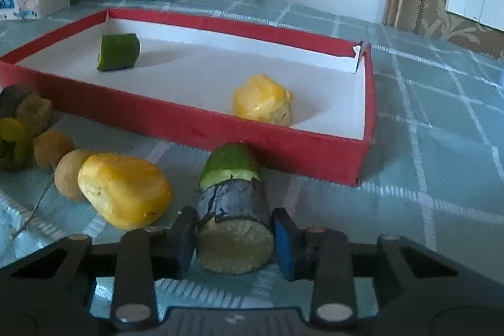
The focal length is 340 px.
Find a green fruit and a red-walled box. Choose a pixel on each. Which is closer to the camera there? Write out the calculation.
Green fruit: at (232, 161), depth ≈ 17.7 cm
Red-walled box: at (176, 93), depth ≈ 29.0 cm
Depths: 17.7 < 29.0
Answer: green fruit
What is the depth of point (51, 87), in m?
0.242
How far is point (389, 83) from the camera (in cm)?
35.7
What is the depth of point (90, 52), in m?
0.356
